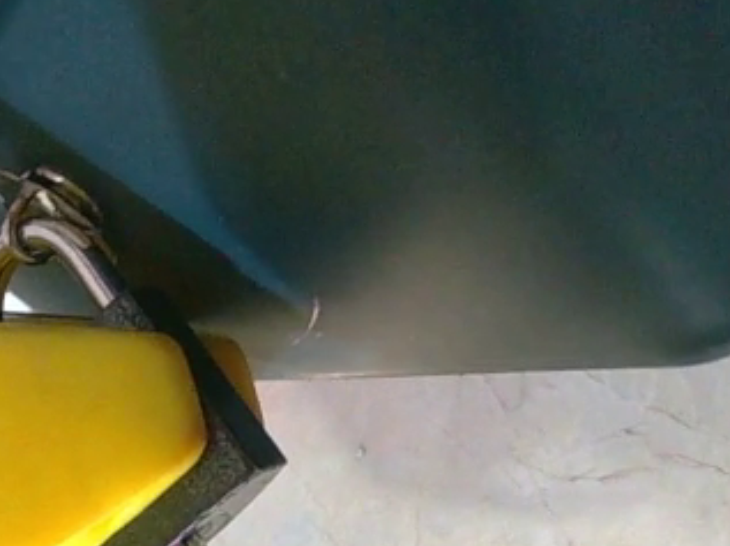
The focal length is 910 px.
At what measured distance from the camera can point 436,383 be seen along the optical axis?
0.816 ft

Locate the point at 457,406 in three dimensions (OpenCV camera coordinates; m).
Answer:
(0.024, 0.036, 0.239)

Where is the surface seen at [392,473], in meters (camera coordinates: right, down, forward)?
(0.008, 0.058, 0.257)

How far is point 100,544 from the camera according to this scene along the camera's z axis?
10.2cm

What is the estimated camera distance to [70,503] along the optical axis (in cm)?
9.4

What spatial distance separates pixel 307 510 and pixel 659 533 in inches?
5.45

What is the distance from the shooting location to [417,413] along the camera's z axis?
9.96 inches

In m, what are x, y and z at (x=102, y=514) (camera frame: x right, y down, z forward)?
(-0.029, 0.026, 0.096)

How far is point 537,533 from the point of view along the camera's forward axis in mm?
207

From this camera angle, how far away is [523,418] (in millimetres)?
218

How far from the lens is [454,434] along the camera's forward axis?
0.24 m

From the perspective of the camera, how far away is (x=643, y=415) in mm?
190

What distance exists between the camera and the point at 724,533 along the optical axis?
0.555ft
